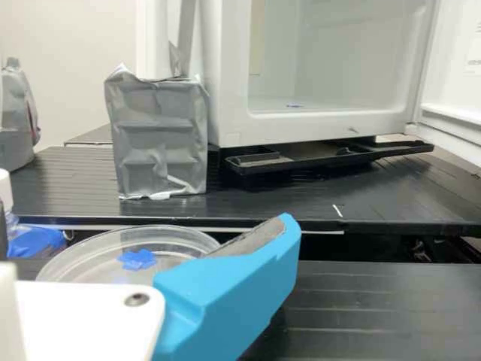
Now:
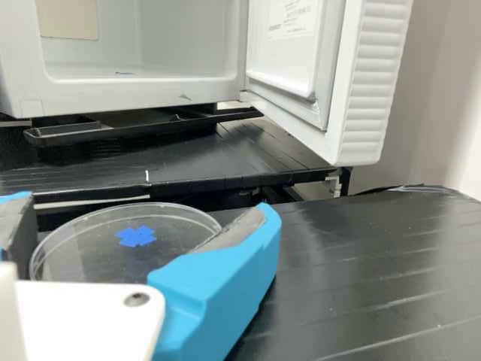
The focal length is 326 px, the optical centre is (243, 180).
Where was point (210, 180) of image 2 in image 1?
[406, 223]
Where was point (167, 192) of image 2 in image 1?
[361, 231]
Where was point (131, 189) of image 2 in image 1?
[328, 223]
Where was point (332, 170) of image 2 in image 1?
out of view
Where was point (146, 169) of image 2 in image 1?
[332, 204]
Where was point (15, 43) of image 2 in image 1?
[230, 84]
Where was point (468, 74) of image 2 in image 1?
out of view
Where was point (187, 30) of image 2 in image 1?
[350, 63]
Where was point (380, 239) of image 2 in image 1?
out of view
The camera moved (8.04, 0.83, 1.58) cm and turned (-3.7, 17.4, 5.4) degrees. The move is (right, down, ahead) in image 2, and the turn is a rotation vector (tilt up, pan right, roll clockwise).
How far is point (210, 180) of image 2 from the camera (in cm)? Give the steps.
Same point in image 1: (406, 223)
Lens distortion: small
Without the rotation = (406, 223) rotated by (3.7, -17.4, -5.4) degrees = (297, 189)
Disparity in x = 297 − 210 = 87 px
Pixels from centre = 297 − 243 = 54 px
Depth = (focal length × move right − pixels from centre × move ahead) ÷ disparity = (326 × 8.04 − 54 × 1.58) ÷ 87 = (2621.04 − 85.32) ÷ 87 = 2535.72 ÷ 87 = 29.1 cm
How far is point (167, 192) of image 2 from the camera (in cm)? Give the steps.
Same point in image 1: (361, 231)
Lens distortion: small
Without the rotation = (361, 231) rotated by (3.7, -17.4, -5.4) degrees = (260, 201)
Disparity in x = 260 − 167 = 93 px
Pixels from centre = 260 − 243 = 17 px
Depth = (focal length × move right − pixels from centre × move ahead) ÷ disparity = (326 × 8.04 − 17 × 1.58) ÷ 93 = (2621.04 − 26.86) ÷ 93 = 2594.18 ÷ 93 = 27.9 cm
